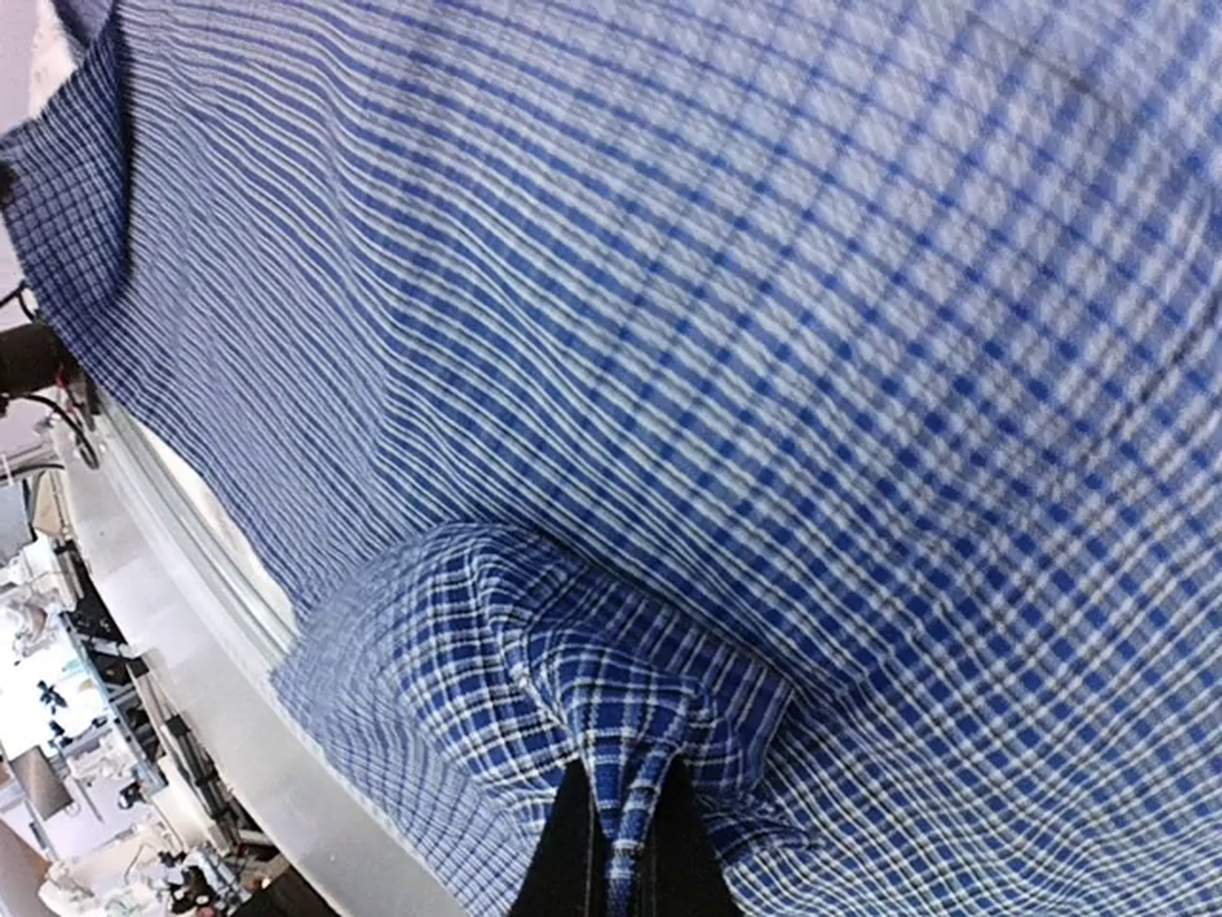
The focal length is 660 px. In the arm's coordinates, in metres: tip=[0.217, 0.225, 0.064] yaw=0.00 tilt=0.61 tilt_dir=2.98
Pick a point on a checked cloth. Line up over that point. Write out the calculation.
Checked cloth: at (764, 287)
Where the gripper would land: (705, 668)
Gap right in the image ≈ 0.000 m
Gap up in the image ≈ 0.070 m
Image right, in the arm's axes = (cos(yaw), sin(yaw)) = (cos(0.00), sin(0.00)) = (1.000, 0.000)
Image up, in the arm's axes = (-sin(yaw), cos(yaw)) = (0.000, 1.000)
Move = gap right * image right + gap up * image up = 0.000 * (1.000, 0.000) + 0.070 * (0.000, 1.000) = (0.000, 0.070) m
New position = tip + move = (0.217, 0.225) + (0.000, 0.070) = (0.217, 0.295) m
Distance to move = sqrt(0.000^2 + 0.070^2) = 0.070 m
Lined up before the move (within 0.02 m)? 0.070 >= 0.02, so no
